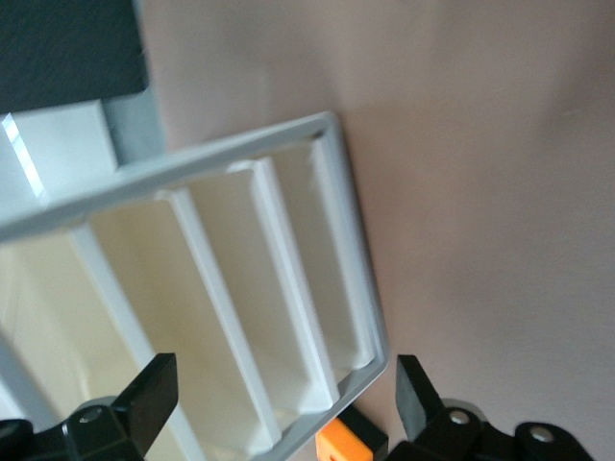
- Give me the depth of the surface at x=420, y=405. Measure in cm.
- 11.9 cm.
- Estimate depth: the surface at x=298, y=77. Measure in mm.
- 361 mm.
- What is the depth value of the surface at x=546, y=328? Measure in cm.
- 26.3 cm.
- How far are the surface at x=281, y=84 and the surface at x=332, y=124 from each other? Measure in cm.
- 9.4 cm.
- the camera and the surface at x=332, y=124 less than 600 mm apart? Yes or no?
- Yes.
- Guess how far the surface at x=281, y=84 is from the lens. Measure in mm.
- 386 mm.
